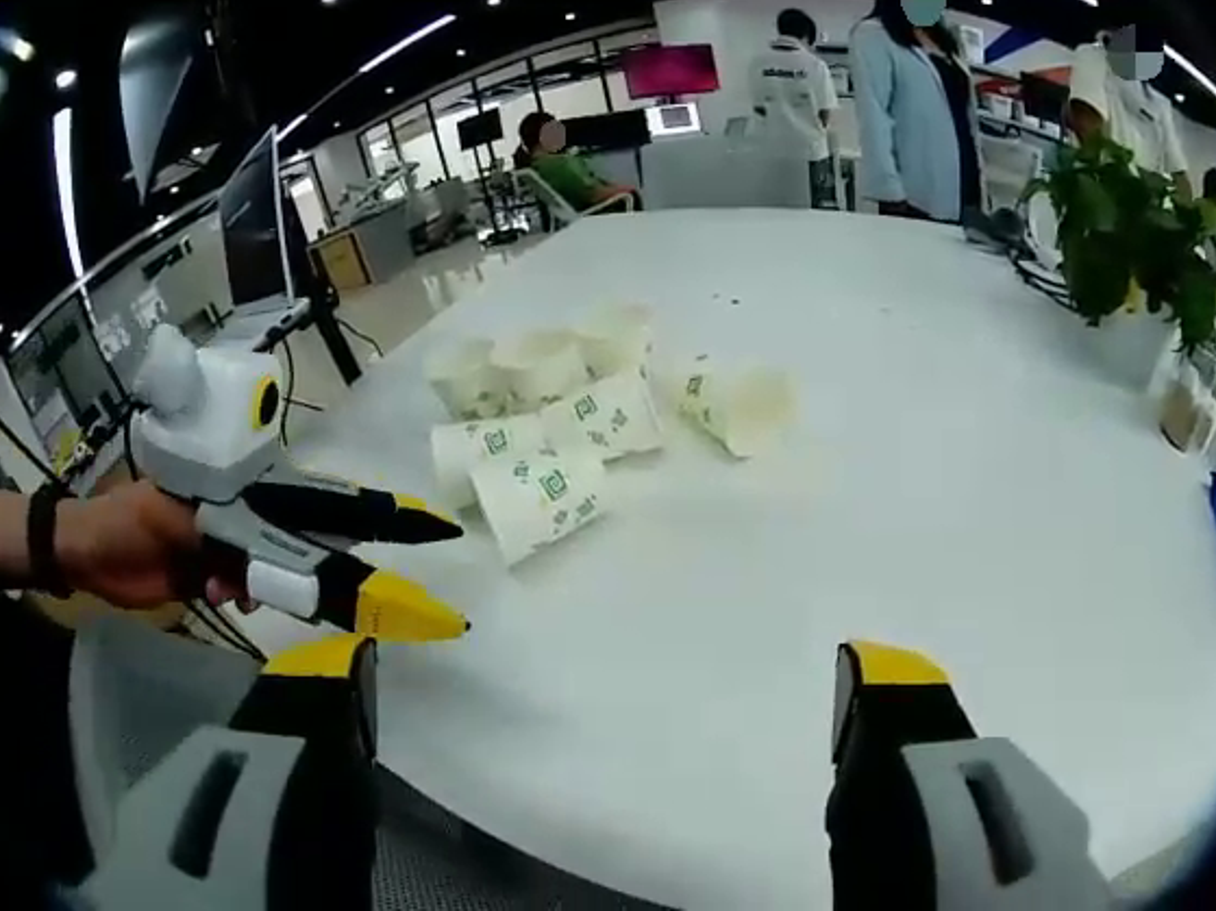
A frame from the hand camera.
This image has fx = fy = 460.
1. Please state whether the monitor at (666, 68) is down or up from the white paper cup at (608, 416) in the image frame.
up
2. If the robot picked up the monitor and carried it to the white paper cup, would that object end up farther from the camera or closer to it than where it started?
closer
3. Is the white paper cup more than 3 cm wide from edge to edge? (yes/no)
yes
